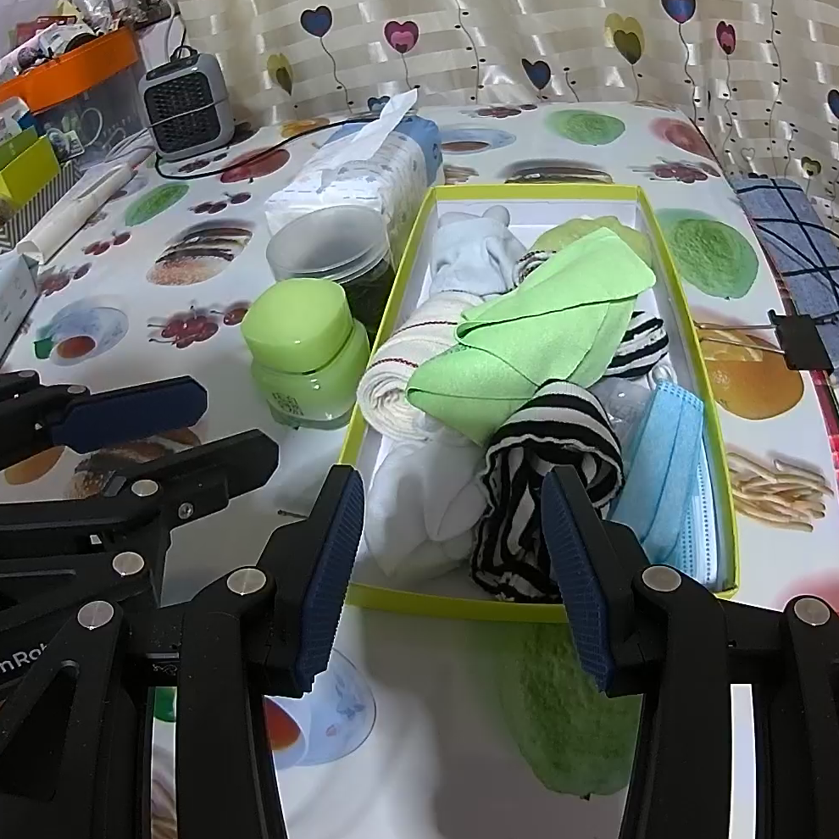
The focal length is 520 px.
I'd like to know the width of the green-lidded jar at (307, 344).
~0.06 m
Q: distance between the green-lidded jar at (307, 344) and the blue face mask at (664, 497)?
~0.16 m
